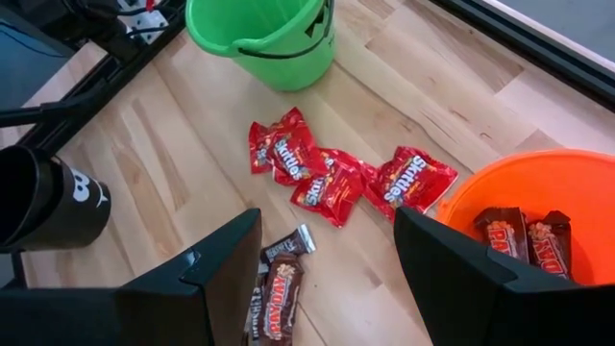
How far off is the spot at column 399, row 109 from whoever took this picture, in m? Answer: 0.365 m
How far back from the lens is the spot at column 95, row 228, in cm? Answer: 45.9 cm
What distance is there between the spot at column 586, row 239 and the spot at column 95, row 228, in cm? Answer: 58.2 cm
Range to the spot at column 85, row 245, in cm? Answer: 46.8 cm
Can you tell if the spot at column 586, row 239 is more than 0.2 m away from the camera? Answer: yes
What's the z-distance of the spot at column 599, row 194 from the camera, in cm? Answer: 21.0 cm
